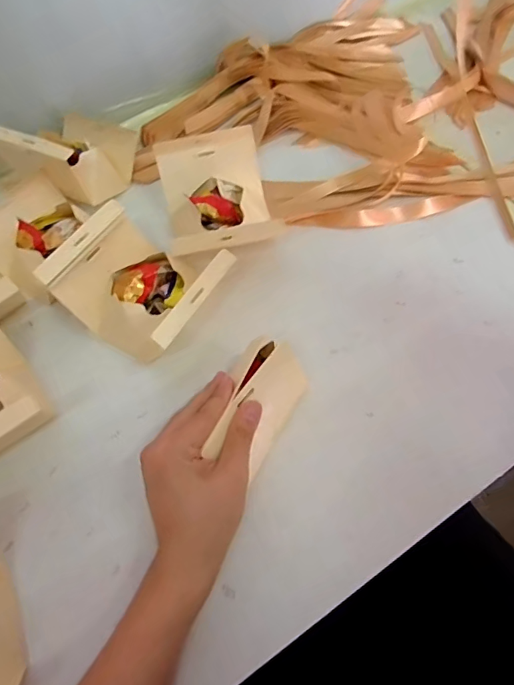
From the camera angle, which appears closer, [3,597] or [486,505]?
[3,597]

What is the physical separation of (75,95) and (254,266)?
38.4 cm

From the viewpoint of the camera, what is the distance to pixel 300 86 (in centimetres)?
68.4

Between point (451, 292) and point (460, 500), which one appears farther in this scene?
point (451, 292)

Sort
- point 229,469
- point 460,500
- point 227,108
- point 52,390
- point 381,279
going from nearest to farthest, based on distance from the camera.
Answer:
point 229,469 < point 460,500 < point 52,390 < point 381,279 < point 227,108

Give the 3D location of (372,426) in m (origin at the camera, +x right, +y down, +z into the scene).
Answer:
(0.112, 0.081, 0.431)

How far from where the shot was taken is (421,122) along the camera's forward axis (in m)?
0.66

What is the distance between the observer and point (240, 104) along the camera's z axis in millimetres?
681

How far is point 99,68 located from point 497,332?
0.62 meters

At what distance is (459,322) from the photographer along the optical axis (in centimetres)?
49.0

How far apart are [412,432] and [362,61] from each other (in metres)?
0.60

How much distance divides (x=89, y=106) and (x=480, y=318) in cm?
59.9

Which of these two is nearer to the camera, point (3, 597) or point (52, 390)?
point (3, 597)

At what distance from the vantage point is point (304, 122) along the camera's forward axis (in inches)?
26.71

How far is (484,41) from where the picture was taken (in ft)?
2.36

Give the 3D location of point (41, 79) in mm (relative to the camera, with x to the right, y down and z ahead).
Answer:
(-291, -354, 600)

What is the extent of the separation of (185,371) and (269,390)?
4.26 inches

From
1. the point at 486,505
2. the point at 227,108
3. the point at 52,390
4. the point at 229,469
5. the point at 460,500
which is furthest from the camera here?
the point at 486,505

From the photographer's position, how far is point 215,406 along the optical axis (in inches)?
14.90

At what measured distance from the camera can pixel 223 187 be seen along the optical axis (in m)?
0.54

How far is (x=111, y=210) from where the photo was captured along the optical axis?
50.2 centimetres

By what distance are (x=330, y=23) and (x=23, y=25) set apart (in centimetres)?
47.7

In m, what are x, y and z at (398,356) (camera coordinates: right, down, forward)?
(0.149, 0.015, 0.470)
